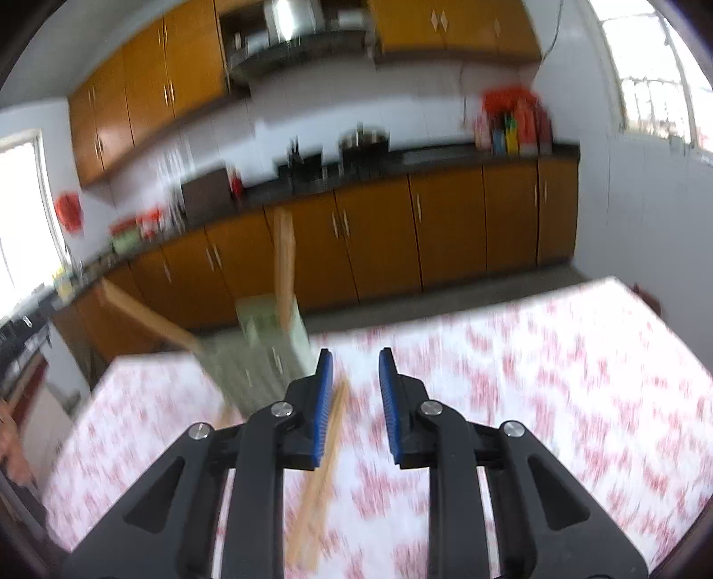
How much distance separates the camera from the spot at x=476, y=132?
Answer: approx. 5.1 ft
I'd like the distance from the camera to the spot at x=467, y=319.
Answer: approx. 1.4 ft
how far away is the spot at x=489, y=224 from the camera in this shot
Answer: approx. 4.6 ft
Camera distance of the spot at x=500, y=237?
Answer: approx. 4.7 ft
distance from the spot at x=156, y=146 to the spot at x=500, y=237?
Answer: approx. 8.6 ft
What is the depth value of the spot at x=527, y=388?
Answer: approx. 0.9 ft
